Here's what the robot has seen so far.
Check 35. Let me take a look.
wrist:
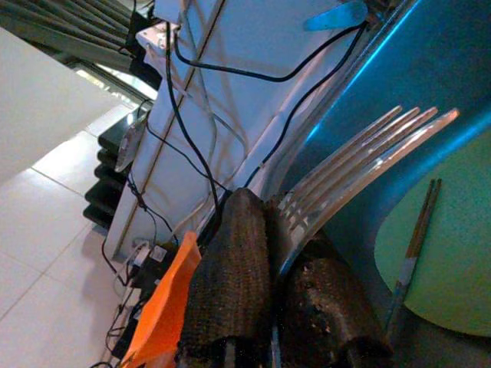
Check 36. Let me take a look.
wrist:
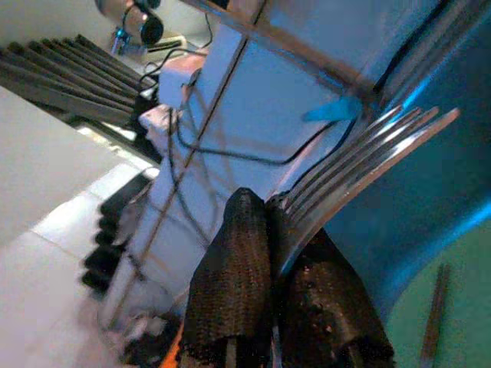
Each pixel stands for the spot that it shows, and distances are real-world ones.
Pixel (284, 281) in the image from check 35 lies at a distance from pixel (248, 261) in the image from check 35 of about 0.9 cm.
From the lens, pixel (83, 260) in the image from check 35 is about 92.9 cm away.
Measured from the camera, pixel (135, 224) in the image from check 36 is 63.0 cm away.
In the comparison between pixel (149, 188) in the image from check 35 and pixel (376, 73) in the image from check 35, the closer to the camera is pixel (376, 73) in the image from check 35.
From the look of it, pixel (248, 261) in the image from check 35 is 6.2 cm from the camera.
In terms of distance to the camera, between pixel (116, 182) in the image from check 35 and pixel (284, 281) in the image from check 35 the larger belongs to pixel (116, 182) in the image from check 35.
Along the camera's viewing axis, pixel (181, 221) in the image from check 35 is 77.1 cm out.
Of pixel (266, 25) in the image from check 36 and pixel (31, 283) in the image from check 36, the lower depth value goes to pixel (266, 25) in the image from check 36.
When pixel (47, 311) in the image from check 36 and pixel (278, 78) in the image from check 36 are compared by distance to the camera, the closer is pixel (278, 78) in the image from check 36.
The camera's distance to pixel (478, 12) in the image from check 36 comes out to 29.4 cm.
